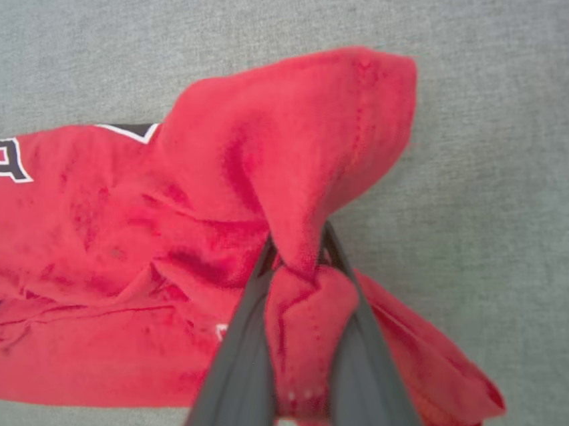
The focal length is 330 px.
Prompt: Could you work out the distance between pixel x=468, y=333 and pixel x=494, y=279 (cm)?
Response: 2.5

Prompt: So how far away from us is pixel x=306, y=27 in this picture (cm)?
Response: 14.8

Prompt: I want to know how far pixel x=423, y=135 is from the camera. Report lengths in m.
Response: 0.132

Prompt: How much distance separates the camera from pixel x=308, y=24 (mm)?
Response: 147

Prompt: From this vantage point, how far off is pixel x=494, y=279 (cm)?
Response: 12.6

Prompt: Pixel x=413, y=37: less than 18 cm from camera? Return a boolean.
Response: true

